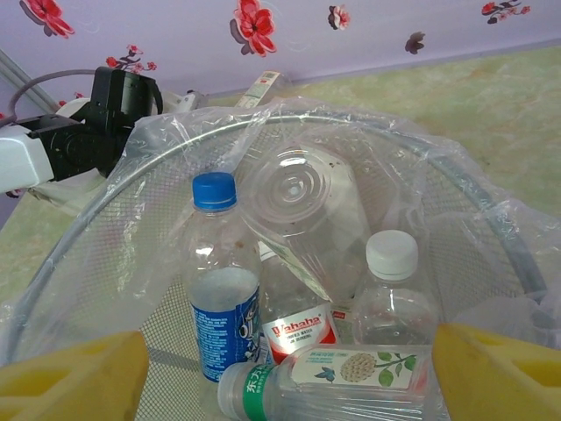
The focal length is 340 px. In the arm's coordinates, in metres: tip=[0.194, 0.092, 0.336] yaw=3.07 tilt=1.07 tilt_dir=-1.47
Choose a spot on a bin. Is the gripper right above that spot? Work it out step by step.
Bin: at (105, 254)
Spot straight below the gripper: (357, 398)
Gap right in the picture: about -0.151 m
Gap up in the picture: about 0.086 m
Picture right, in the arm's axes = (cos(yaw), sin(yaw)) = (cos(3.07), sin(3.07)) = (-0.997, 0.072)
Picture up, in the arm's axes = (-sin(yaw), cos(yaw)) = (-0.072, -0.997)
Move = gap right * picture right + gap up * picture up = -0.151 * (-0.997, 0.072) + 0.086 * (-0.072, -0.997) = (0.144, -0.097) m
Target = tip + move = (0.194, 0.092) + (0.144, -0.097) = (0.338, -0.005) m
Distance to move = sqrt(0.144^2 + (-0.097)^2) = 0.174 m
Lined up (within 0.02 m)? 0.174 >= 0.02, so no
